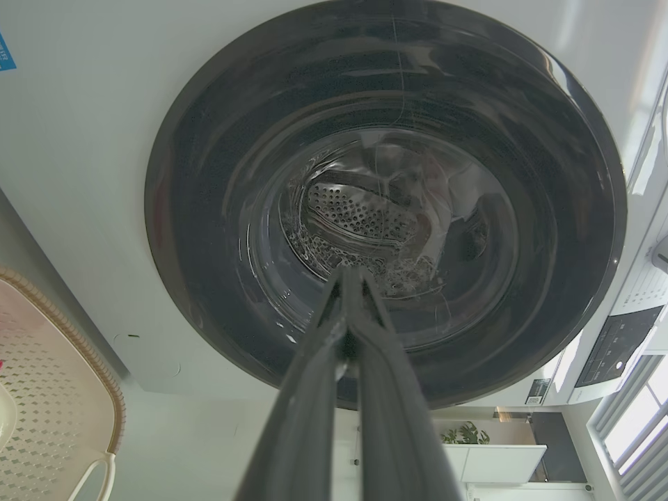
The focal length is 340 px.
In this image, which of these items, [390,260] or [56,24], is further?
[390,260]

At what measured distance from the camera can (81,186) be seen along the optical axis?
0.401m

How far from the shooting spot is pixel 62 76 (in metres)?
0.338

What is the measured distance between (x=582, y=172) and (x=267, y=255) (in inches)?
13.31

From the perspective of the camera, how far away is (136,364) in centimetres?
58.1

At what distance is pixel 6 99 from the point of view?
0.358 meters

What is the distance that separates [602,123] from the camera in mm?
264

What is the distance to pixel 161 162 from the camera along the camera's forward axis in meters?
0.340

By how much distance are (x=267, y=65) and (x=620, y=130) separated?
32.1 centimetres

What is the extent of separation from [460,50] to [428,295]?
0.294 metres

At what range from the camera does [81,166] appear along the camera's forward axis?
388 millimetres

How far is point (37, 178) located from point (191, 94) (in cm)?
25.0

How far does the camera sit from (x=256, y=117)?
319 mm

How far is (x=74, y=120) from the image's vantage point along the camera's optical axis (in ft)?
1.181

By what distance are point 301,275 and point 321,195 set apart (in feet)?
0.379

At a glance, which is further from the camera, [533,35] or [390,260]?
[390,260]

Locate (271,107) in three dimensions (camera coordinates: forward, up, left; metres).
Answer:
(0.313, 0.128, 0.055)

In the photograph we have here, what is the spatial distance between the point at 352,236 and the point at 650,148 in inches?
12.67

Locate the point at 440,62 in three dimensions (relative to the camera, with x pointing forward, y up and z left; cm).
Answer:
(27.1, 14.9, -8.4)

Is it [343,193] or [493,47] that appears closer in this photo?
[493,47]

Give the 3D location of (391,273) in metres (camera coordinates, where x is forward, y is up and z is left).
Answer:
(0.463, -0.031, -0.079)
